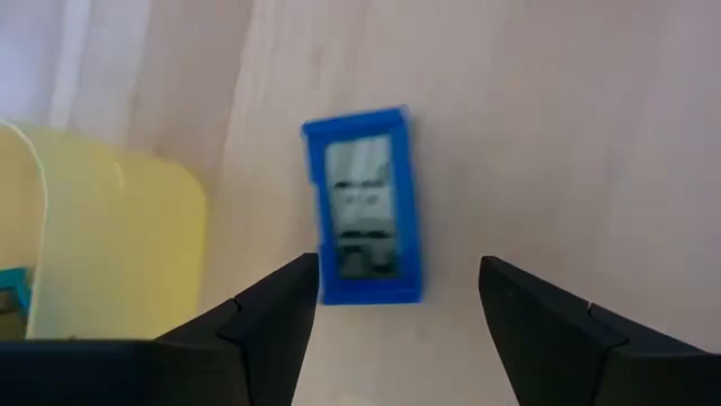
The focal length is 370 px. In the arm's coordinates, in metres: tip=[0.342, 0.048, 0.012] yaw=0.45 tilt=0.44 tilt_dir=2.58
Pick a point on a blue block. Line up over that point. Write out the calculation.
Blue block: at (363, 224)
Spot straight below the gripper: (402, 266)
Gap right in the picture ≈ -0.013 m
Gap up in the picture ≈ 0.013 m
Picture right, in the arm's axes = (cos(yaw), sin(yaw)) = (cos(0.45), sin(0.45)) = (0.900, 0.435)
Picture up, in the arm's axes = (-sin(yaw), cos(yaw)) = (-0.435, 0.900)
Move = gap right × picture right + gap up × picture up = -0.013 × (0.900, 0.435) + 0.013 × (-0.435, 0.900) = (-0.017, 0.006) m
Goal = tip + move = (0.342, 0.048) + (-0.017, 0.006) = (0.325, 0.054) m
Distance to move = √((-0.017)² + 0.006²) = 0.018 m
Already lined up (within 0.02 m)? 0.018 < 0.02, so yes
